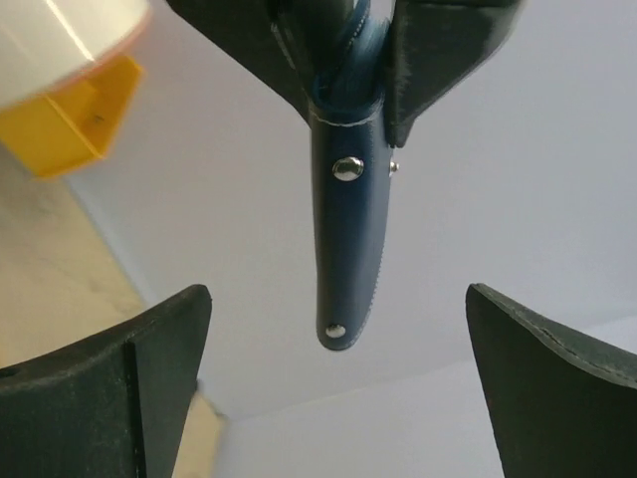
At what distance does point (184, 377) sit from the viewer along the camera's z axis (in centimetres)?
12.5

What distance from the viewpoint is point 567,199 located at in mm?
692

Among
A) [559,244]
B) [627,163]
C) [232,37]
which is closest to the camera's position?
[232,37]

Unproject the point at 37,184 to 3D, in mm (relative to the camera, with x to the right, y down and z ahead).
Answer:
(-371, -71, 588)

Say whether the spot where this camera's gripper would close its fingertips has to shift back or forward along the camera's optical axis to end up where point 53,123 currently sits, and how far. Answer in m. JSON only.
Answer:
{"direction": "forward", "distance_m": 0.263}

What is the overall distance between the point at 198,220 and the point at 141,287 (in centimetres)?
15.8

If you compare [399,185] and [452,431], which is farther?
[452,431]

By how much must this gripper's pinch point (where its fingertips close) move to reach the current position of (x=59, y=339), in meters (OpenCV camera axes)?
(-0.325, 0.106, 0.393)

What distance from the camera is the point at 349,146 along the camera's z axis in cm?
10.2

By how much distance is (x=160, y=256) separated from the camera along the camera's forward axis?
73.8 centimetres

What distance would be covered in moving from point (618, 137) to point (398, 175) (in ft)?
1.14

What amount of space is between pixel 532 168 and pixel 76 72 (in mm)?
618

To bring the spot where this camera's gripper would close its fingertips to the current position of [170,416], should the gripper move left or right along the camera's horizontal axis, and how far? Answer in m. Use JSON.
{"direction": "left", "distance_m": 0.046}

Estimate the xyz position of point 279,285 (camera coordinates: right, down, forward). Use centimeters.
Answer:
(-6.9, 8.2, 77.1)

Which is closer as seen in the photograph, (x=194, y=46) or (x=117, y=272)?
(x=194, y=46)

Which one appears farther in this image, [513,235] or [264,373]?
[264,373]

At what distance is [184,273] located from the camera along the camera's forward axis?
2.476ft

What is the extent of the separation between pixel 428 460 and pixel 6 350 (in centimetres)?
61.2

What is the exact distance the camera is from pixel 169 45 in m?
0.59

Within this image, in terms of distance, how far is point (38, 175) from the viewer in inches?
17.65

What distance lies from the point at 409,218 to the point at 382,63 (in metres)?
0.63

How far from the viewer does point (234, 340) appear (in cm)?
82.5

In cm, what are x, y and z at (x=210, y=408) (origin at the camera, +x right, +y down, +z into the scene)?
(-21.0, 33.1, 84.6)

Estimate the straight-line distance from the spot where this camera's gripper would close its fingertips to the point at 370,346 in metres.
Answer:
0.72

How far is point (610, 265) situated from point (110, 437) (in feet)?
2.89

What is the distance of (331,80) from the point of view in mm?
95

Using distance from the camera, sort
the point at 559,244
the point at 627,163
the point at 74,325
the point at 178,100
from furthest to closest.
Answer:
the point at 559,244 → the point at 627,163 → the point at 178,100 → the point at 74,325
